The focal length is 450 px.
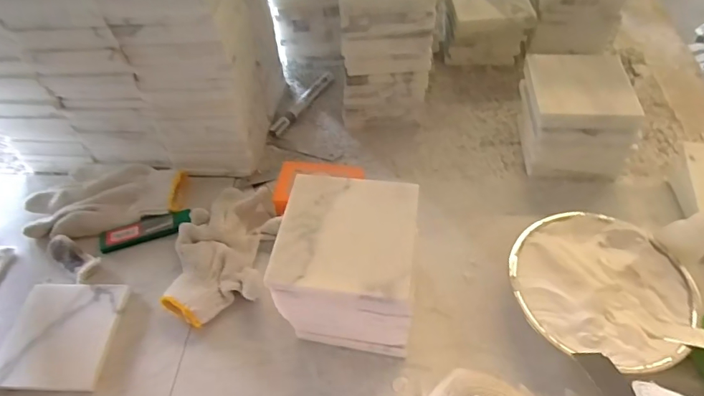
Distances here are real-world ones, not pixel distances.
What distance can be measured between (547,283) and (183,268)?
351 mm

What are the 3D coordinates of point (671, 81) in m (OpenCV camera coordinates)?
(0.443, -0.162, 0.631)

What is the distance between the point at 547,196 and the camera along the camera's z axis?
1.701 ft

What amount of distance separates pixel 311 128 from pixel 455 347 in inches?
13.47

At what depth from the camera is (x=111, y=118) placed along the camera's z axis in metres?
0.513

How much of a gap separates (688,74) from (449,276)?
0.486 m

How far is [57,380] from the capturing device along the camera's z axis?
41.1 centimetres

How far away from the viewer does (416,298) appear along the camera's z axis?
44.2cm

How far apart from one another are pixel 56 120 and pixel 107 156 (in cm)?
6.4

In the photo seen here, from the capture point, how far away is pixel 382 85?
55.8cm

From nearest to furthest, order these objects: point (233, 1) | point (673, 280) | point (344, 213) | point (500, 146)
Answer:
point (344, 213) < point (673, 280) < point (233, 1) < point (500, 146)

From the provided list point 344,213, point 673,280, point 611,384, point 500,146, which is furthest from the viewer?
point 500,146

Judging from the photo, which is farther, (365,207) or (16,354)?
(16,354)

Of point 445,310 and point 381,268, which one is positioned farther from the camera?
point 445,310

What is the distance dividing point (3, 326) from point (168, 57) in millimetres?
314

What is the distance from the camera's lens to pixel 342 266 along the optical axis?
323mm

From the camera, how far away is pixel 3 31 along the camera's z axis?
16.88 inches

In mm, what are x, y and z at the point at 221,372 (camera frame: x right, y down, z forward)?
(-118, 157, 409)

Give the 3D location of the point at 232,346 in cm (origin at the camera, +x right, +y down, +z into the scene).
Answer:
(-11.1, 13.8, 42.3)

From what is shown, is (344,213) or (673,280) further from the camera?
(673,280)

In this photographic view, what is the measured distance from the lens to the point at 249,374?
1.334 ft

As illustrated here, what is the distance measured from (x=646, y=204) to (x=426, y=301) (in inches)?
10.63

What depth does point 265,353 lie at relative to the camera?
0.417m
